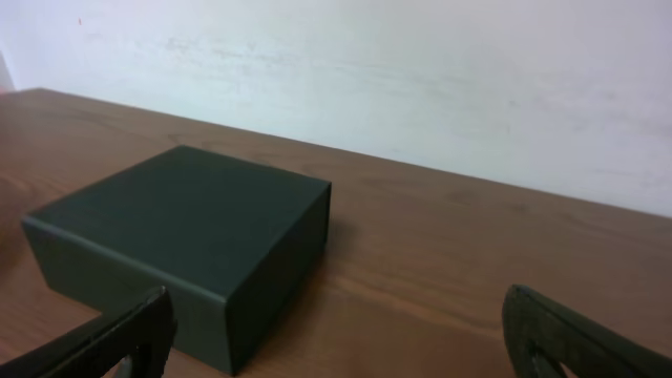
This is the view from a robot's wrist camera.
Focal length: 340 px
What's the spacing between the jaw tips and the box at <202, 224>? Something like 215 millimeters.
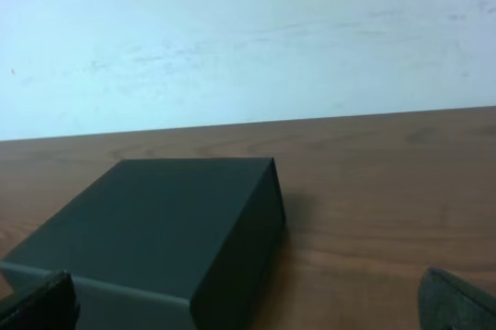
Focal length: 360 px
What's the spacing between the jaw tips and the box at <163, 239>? Something like 198 millimeters.
